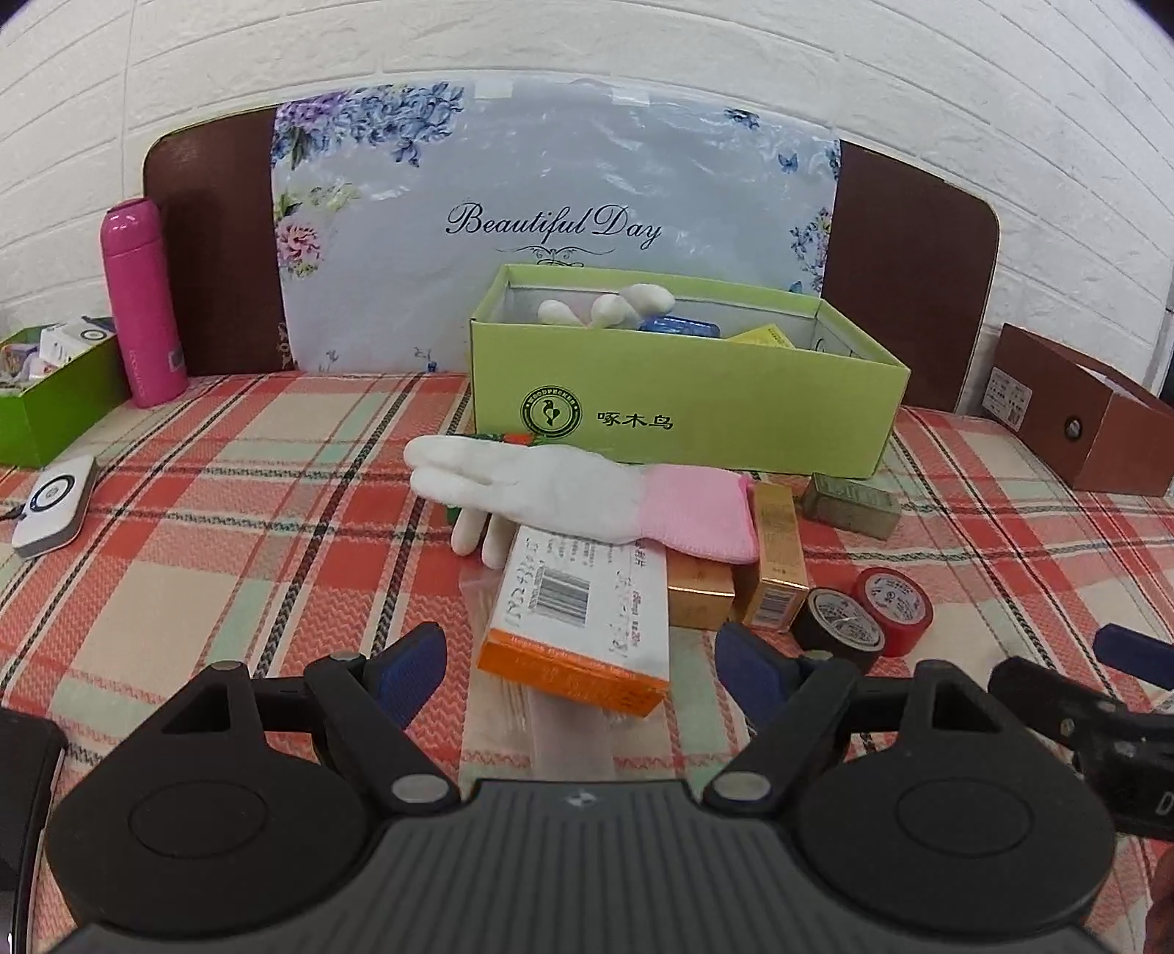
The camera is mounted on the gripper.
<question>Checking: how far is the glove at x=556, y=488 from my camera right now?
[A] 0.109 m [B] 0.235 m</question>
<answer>[B]</answer>
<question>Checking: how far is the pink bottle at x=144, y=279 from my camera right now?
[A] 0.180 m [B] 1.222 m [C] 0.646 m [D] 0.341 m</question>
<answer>[D]</answer>
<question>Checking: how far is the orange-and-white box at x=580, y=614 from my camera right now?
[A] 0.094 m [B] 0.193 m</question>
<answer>[B]</answer>
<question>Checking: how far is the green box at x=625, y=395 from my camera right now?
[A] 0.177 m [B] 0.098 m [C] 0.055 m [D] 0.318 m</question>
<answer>[D]</answer>
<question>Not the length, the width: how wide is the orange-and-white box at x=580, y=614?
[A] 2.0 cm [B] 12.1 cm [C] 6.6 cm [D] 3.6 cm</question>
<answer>[C]</answer>
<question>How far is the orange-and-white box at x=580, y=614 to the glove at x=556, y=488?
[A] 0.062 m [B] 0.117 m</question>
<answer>[A]</answer>
